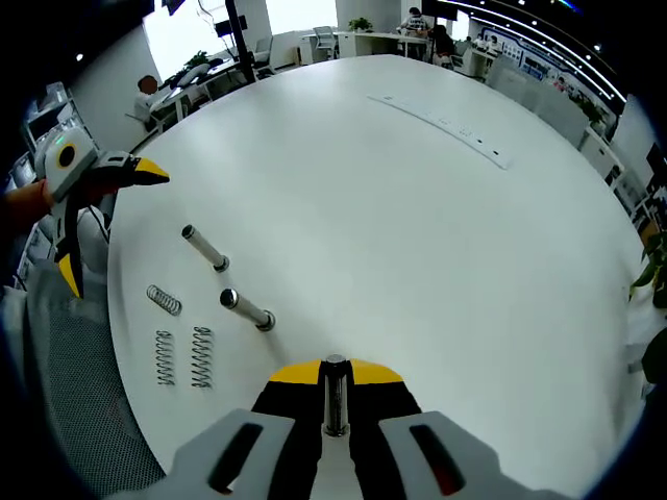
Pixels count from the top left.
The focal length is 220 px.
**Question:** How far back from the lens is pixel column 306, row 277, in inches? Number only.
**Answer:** 7.1

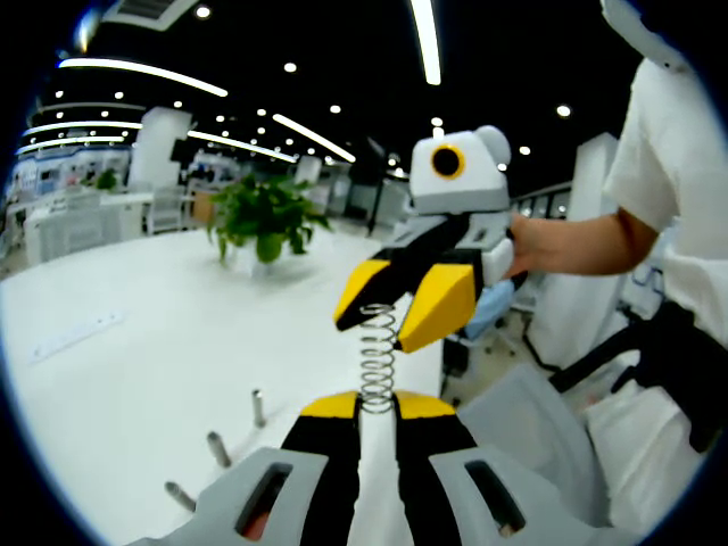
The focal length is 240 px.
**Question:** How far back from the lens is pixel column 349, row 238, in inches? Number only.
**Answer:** 64.0

